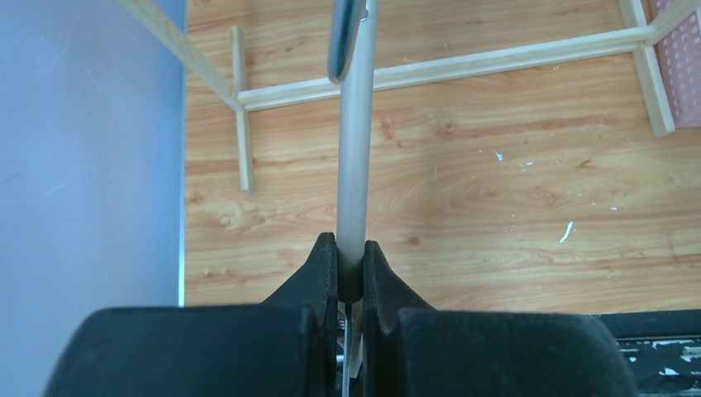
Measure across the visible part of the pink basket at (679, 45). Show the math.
Actual size ≈ 12.9 cm
Edge pixels: (679, 26), (679, 126)
Size in pixels = 126 − 26 = 100 px
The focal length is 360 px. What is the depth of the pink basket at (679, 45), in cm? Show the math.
Depth = focal length × actual size ÷ size in pixels = 360 × 12.9 ÷ 100 = 46.4 cm
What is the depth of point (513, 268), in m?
0.484
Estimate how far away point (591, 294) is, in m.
0.468
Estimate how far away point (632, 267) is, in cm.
46.7
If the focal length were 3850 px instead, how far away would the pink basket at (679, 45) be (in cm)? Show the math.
Depth = focal length × actual size ÷ size in pixels = 3850 × 12.9 ÷ 100 = 496.6 cm
